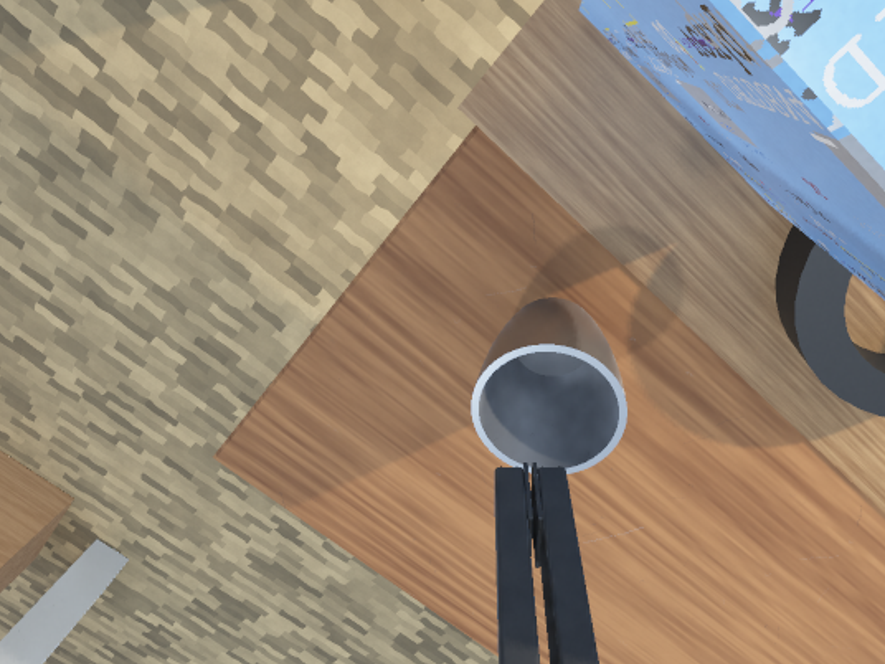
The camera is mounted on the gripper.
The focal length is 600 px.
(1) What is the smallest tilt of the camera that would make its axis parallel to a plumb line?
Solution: approx. 28 degrees
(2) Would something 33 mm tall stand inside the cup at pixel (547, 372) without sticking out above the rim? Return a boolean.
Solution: true
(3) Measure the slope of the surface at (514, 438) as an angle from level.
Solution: approx. 87 degrees
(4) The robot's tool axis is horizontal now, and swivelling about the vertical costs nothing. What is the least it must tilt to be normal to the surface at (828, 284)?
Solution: approx. 90 degrees
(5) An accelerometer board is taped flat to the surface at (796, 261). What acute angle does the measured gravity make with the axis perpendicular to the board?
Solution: approx. 89 degrees
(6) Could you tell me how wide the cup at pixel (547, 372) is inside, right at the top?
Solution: approx. 50 mm
